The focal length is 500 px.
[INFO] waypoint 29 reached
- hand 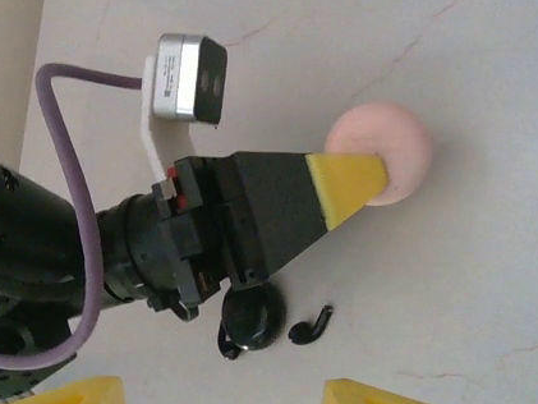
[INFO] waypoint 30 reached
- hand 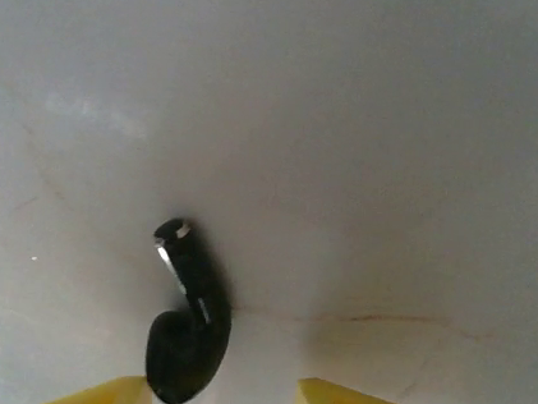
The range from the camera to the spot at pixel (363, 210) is three inches.
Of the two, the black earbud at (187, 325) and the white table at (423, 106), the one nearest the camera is the white table.
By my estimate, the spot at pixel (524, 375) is three inches from the camera.
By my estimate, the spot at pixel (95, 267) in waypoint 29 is eight inches from the camera.
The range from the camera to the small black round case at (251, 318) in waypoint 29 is thirteen inches.
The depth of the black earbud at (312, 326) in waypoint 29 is twelve inches.
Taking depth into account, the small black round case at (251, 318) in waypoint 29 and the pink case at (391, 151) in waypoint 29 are six inches apart.
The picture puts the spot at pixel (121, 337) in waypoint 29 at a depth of eighteen inches.
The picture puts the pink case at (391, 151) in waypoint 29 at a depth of ten inches.
